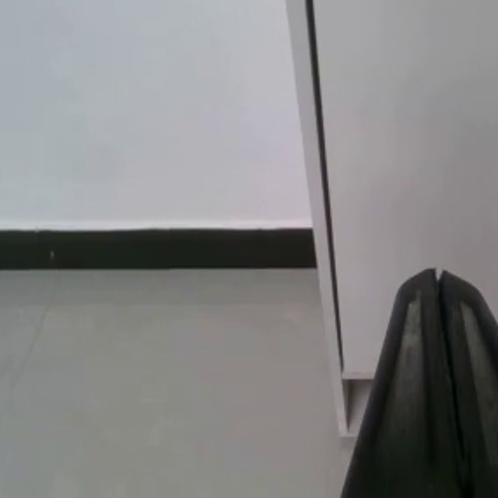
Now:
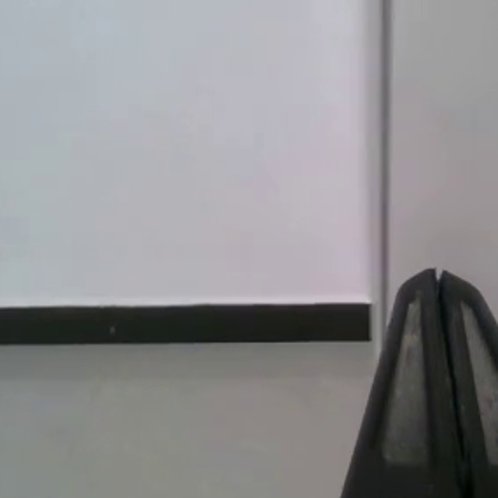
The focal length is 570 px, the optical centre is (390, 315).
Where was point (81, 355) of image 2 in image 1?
[21, 283]
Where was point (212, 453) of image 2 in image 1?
[164, 398]
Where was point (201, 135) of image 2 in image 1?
[122, 28]
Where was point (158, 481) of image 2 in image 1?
[105, 429]
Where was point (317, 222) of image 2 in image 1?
[273, 138]
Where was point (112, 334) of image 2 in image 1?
[52, 261]
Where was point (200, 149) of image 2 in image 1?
[122, 46]
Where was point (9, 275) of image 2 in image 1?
out of view
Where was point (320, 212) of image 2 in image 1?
[277, 126]
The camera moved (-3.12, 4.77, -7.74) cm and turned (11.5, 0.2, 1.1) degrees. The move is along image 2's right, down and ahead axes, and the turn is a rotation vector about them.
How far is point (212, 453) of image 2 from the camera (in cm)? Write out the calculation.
Match in image 1: (164, 398)
Lens distortion: small
Without the rotation = (164, 398) rotated by (-11.5, -0.2, -1.1) degrees = (153, 525)
Parallax in y = 525 - 453 = 72 px
Pixels from centre = 525 - 315 = 210 px
Depth = (focal length * move down - pixels from centre * move ahead) / parallax = (570 * 4.77 - 210 * (-7.74)) / 72 = (2718.9 - (-1625.4)) / 72 = 4344.3 / 72 = 60.3 cm
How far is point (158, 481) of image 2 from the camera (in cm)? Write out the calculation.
Match in image 1: (105, 429)
Lens distortion: small
Without the rotation = (105, 429) rotated by (-11.5, -0.2, -1.1) degrees = (87, 561)
Parallax in y = 561 - 481 = 80 px
Pixels from centre = 561 - 315 = 246 px
Depth = (focal length * move down - pixels from centre * move ahead) / parallax = (570 * 4.77 - 246 * (-7.74)) / 80 = (2718.9 - (-1904.04)) / 80 = 4622.94 / 80 = 57.8 cm
